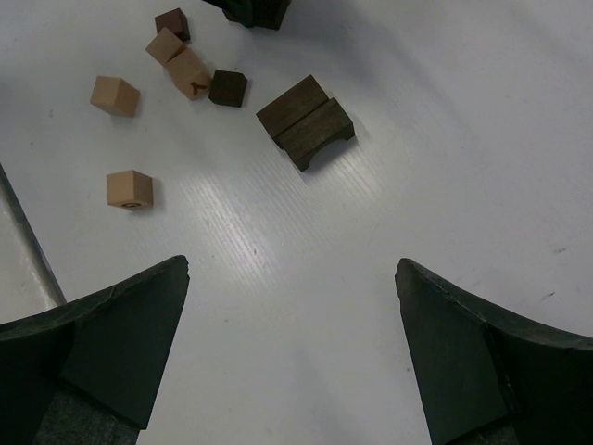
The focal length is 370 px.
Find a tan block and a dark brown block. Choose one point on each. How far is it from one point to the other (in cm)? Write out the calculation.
Tan block: at (128, 187), depth ≈ 33.8 cm
Dark brown block: at (173, 20), depth ≈ 37.1 cm
Difference across the image ≈ 17.7 cm
Depth difference = 37.1 - 33.8 = 3.3 cm
Distance = sqrt(difference across the image^2 + depth difference^2) = sqrt(17.7^2 + 3.3^2) = 18.0 cm
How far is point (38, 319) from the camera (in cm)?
8.5
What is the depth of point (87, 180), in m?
0.384
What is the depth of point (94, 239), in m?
0.372
